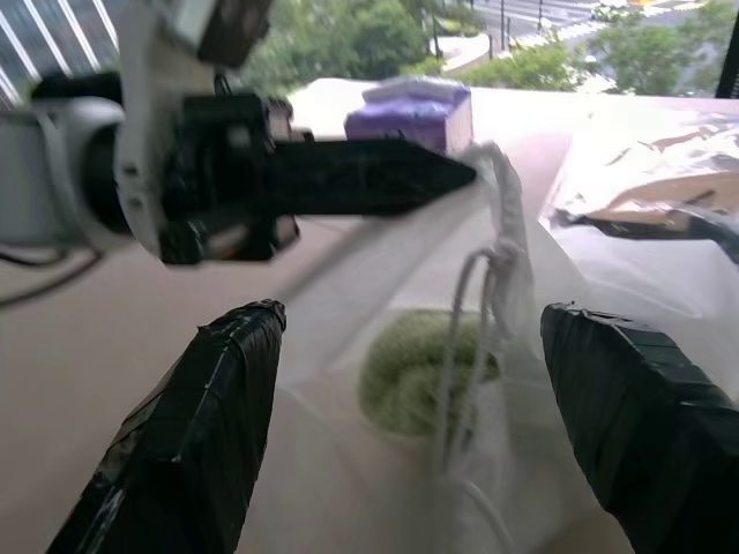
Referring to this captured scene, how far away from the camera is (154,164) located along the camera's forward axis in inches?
6.19

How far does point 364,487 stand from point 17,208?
7.49 inches

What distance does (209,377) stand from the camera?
66mm

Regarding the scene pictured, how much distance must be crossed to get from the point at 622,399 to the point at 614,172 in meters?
0.36

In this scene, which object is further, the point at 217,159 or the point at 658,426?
the point at 217,159

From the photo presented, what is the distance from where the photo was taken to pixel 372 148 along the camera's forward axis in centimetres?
15.6

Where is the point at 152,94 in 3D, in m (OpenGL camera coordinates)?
(-0.070, 0.060, -0.151)

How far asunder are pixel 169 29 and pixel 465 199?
0.364 feet

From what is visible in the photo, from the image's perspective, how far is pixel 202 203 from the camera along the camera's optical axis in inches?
6.33

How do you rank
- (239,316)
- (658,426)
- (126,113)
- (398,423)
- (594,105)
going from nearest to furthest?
(658,426), (239,316), (126,113), (398,423), (594,105)

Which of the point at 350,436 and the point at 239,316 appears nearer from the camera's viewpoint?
the point at 239,316

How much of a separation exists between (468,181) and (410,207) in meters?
0.02

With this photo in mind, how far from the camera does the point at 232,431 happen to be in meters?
0.07

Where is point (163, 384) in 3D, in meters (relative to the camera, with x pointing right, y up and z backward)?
(-0.029, -0.016, -0.067)

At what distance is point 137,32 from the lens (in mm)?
144

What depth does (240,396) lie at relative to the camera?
7.2 centimetres

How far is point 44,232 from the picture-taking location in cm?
17.5

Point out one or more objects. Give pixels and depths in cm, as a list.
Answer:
- towel (418, 368): 21.3 cm
